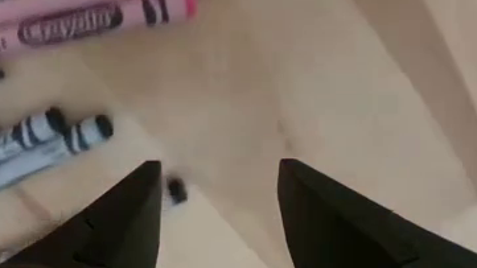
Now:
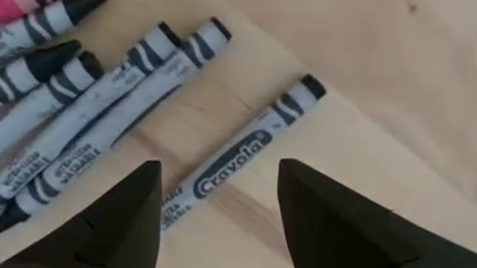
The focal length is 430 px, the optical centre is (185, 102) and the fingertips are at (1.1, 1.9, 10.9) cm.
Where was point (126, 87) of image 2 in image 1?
[3, 156]
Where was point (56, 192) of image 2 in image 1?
out of view
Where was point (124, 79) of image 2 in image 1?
[4, 149]
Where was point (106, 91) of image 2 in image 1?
out of view
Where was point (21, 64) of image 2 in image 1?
out of view
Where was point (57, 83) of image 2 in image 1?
out of view
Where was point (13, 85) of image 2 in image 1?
out of view
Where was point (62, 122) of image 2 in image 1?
out of view
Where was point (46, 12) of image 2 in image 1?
out of view
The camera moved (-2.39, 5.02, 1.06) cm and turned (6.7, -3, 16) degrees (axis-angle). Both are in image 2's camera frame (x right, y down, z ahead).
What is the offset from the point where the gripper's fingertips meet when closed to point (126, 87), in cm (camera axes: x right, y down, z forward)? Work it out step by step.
Same point in image 1: (3, 156)
Lens distortion: small
Without the rotation = (3, 156) rotated by (-6.7, 3, -16) degrees = (53, 252)
Disparity in y = 252 - 87 = 165 px
Pixels from centre = 252 - 102 = 150 px
Depth = (focal length · move down - pixels from centre · move ahead) / disparity = (430 · 5.02 - 150 · 1.06) / 165 = (2158.6 - 159) / 165 = 1999.6 / 165 = 12.1 cm
Right of the camera = (x - centre x) · depth / focal length = (126 - 185) · 12.1 / 430 = -1.7 cm
Down from the camera = (y - centre y) · depth / focal length = (87 - 102) · 12.1 / 430 = -0.4 cm
From the fingertips = (right, down, depth) - fingertips = (-1.7, -0.4, 12.1) - (1.1, 1.9, 10.9) = (-2.8, -2.3, 1.2) cm
Between the fingers? no
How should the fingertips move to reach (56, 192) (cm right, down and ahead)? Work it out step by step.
Same point in image 1: out of view, so can't triangulate
Depth ≈ 12.6 cm
Right of the camera = (x - centre x) · depth / focal length = (56 - 185) · 12.6 / 430 = -3.8 cm
Down from the camera = (y - centre y) · depth / focal length = (192 - 102) · 12.6 / 430 = 2.6 cm
From the fingertips = (right, down, depth) - fingertips = (-3.8, 2.6, 12.6) - (1.1, 1.9, 10.9) = (-4.9, 0.7, 1.7) cm
Between the fingers? maybe
